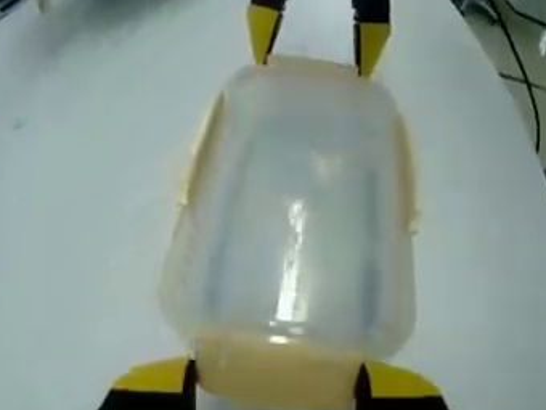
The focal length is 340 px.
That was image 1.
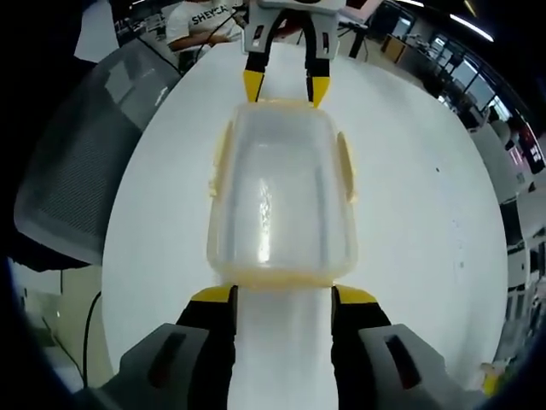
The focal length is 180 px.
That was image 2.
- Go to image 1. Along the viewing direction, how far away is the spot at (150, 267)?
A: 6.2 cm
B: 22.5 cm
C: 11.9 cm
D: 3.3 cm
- B
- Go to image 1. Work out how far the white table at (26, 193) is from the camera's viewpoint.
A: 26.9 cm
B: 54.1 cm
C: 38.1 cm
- A
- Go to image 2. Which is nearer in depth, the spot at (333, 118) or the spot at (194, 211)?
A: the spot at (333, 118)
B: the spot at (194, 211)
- B
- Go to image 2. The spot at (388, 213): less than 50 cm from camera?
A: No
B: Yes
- B
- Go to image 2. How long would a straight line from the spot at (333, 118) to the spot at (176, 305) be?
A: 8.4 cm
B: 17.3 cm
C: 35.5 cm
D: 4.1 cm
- C
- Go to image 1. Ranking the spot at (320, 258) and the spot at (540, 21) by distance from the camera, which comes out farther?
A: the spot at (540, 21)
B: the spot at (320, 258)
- A
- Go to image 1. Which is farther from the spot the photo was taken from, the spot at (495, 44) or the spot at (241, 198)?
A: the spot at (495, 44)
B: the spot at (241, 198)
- A
